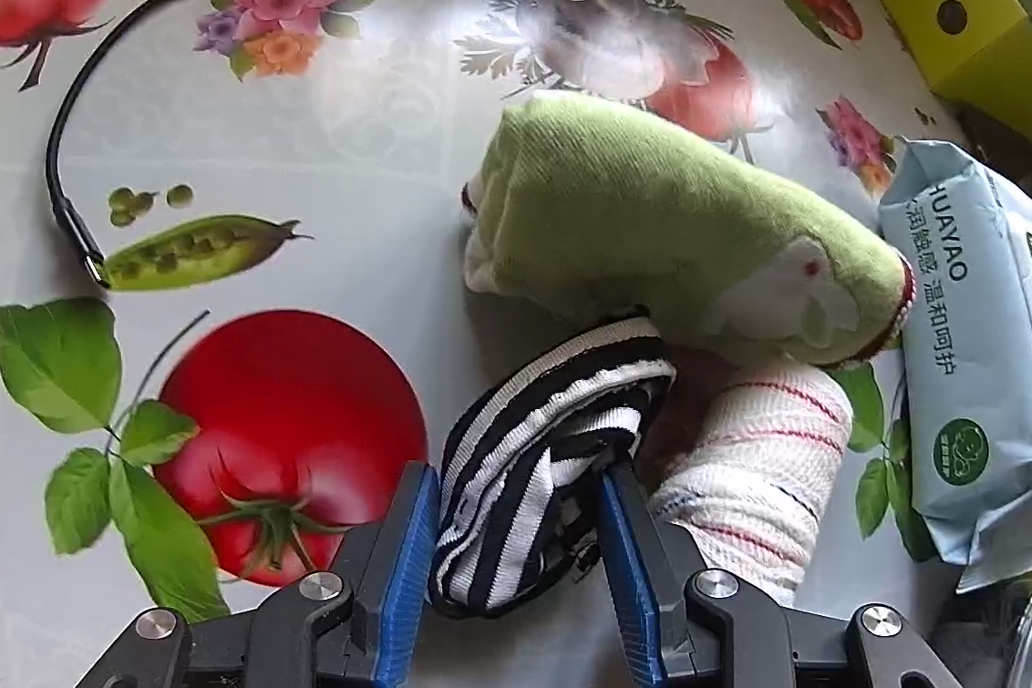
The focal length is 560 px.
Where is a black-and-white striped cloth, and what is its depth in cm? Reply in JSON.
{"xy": [512, 524], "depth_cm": 10.4}
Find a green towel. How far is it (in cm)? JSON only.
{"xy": [603, 208], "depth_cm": 10.6}
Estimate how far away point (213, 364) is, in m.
0.12
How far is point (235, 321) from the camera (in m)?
0.13
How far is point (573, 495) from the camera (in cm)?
11.1
